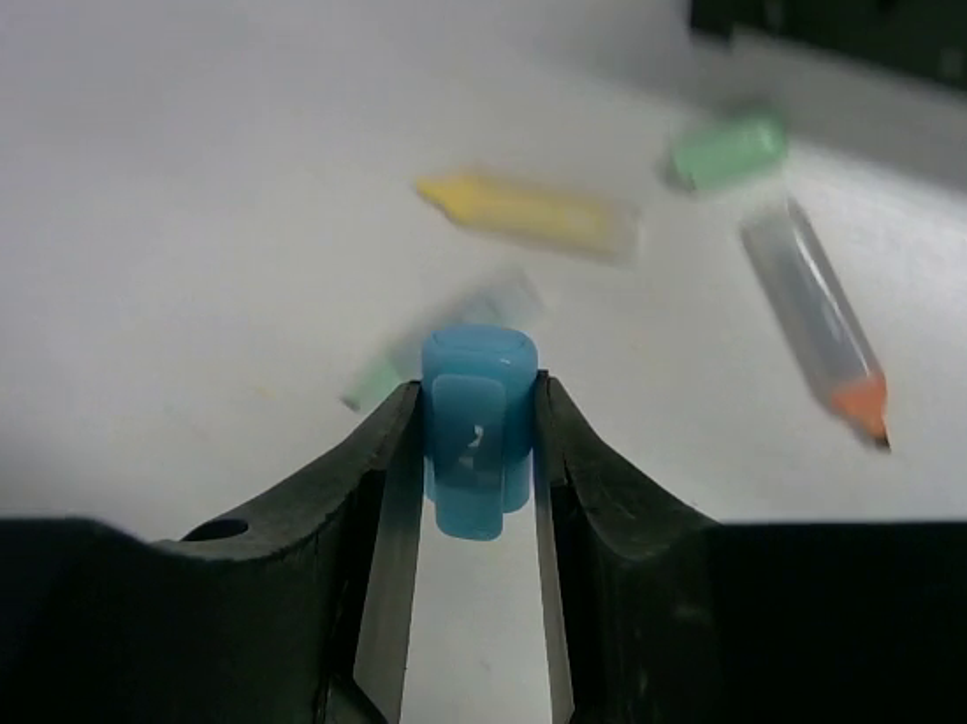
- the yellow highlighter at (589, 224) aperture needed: 23 mm.
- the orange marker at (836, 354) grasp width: 26 mm.
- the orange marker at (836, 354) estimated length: 103 mm.
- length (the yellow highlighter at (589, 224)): 99 mm.
